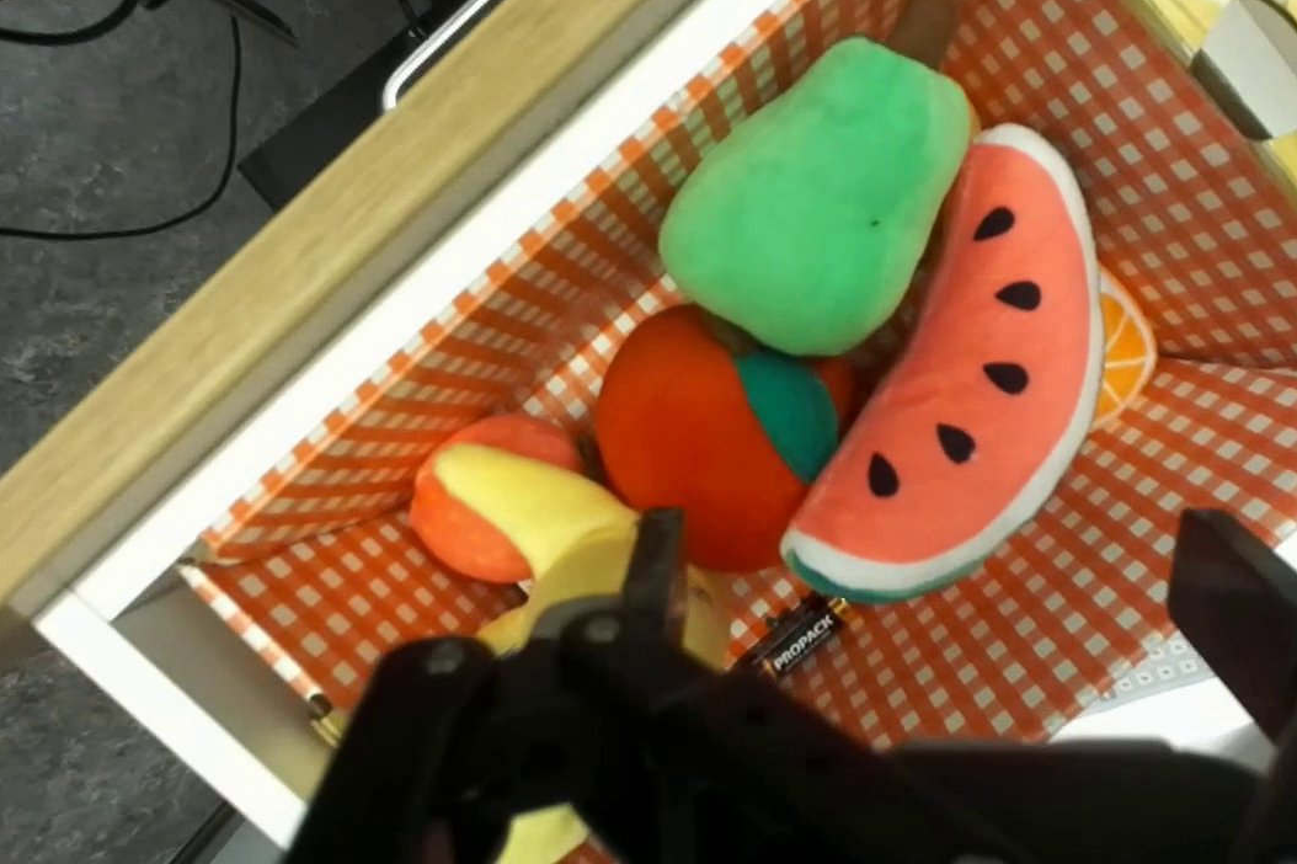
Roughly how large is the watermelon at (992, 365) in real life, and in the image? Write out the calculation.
Real span ≈ 12.2 cm
Edges: (879, 602), (1078, 186)
Apparent span = √((1078 - 879)² + (602 - 186)²) = 461 px
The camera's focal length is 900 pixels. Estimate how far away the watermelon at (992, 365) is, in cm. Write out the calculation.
Distance = focal length · real span / apparent span = 900 · 12.2 / 461 = 23.8 cm
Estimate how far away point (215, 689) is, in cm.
23.6
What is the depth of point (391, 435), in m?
0.238
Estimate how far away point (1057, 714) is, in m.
0.236
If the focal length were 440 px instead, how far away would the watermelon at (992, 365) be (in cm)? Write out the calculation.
Distance = focal length · real span / apparent span = 440 · 12.2 / 461 = 11.6 cm
